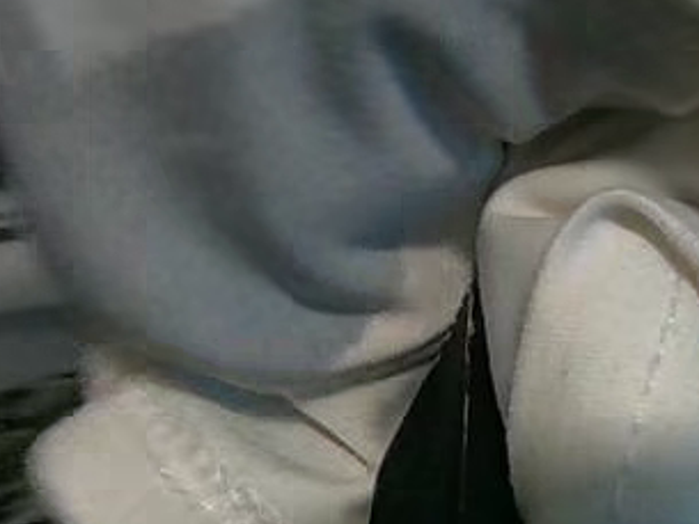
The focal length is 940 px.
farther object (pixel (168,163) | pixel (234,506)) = pixel (234,506)
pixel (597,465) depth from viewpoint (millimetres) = 66
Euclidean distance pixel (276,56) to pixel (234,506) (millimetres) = 52
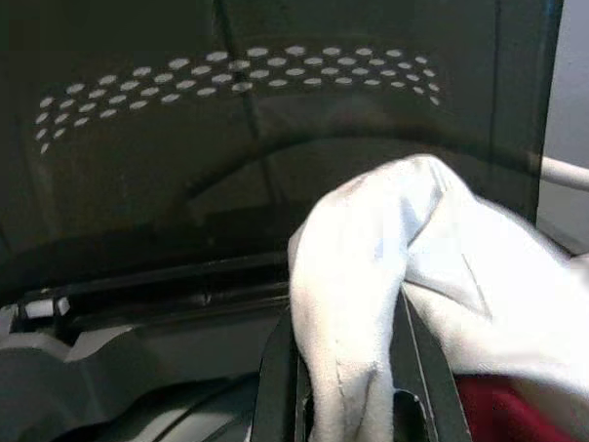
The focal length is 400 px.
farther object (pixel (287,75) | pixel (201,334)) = pixel (201,334)
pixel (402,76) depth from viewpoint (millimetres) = 257
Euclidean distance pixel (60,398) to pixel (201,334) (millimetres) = 99
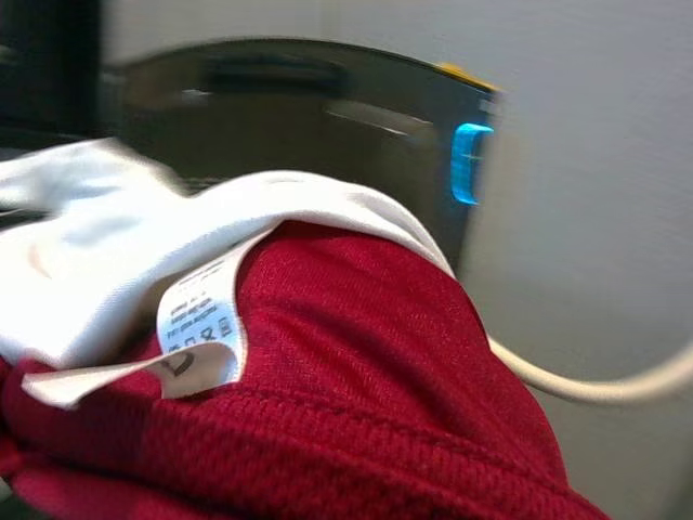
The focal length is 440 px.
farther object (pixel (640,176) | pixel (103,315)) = pixel (640,176)
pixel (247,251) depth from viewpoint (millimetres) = 84
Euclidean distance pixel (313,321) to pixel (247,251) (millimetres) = 22
